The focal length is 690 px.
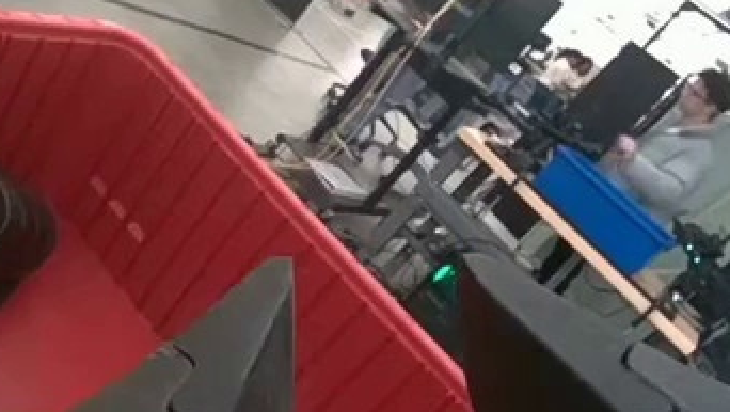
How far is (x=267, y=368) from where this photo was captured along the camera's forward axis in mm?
77

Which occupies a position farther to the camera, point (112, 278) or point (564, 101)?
point (564, 101)

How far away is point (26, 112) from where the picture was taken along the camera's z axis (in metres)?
0.581

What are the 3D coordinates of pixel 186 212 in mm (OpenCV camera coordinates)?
(-169, 6, 645)

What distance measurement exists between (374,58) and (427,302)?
1285mm

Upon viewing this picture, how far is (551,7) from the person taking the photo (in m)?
2.984

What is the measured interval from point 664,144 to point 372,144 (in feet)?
4.654

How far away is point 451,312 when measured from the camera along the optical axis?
2.865 m

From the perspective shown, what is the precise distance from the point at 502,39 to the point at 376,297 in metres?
2.624

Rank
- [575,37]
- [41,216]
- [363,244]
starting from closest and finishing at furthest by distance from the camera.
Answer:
[41,216] < [363,244] < [575,37]

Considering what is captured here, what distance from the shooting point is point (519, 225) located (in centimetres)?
342.1

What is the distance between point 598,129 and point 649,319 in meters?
1.199

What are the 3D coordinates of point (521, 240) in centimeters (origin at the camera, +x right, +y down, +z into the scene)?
(75.1, 16.0, 344.3)

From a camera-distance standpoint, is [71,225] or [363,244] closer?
[71,225]

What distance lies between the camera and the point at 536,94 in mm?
3580

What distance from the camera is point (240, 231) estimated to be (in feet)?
2.054

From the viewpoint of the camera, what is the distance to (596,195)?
278.3 centimetres

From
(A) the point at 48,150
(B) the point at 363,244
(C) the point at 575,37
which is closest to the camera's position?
(A) the point at 48,150

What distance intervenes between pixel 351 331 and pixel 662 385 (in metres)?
0.536

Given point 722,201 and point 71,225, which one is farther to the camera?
point 722,201

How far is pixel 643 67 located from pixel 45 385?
347.6 cm

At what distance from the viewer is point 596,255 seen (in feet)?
8.927

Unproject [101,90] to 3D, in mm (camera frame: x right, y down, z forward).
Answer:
(-248, -108, 625)
